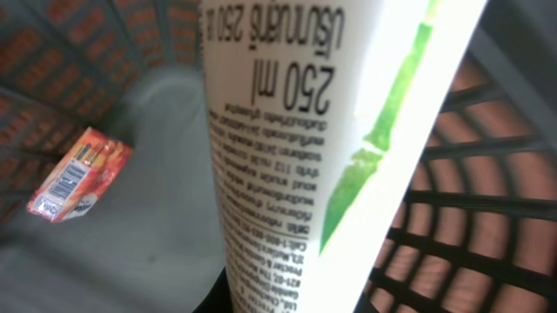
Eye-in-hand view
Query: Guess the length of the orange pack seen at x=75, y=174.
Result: 7.6 centimeters
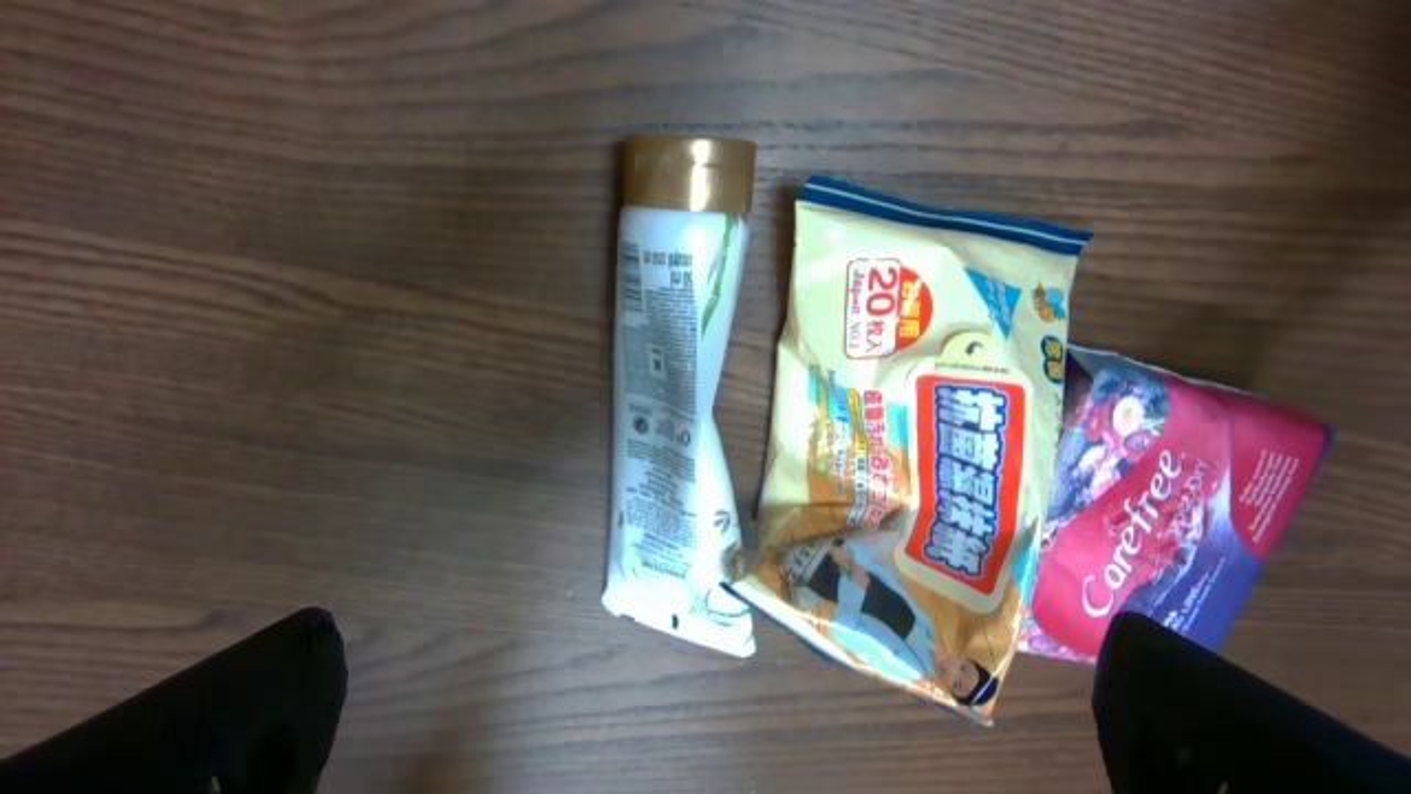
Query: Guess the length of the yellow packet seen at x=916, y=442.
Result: 18.5 centimeters
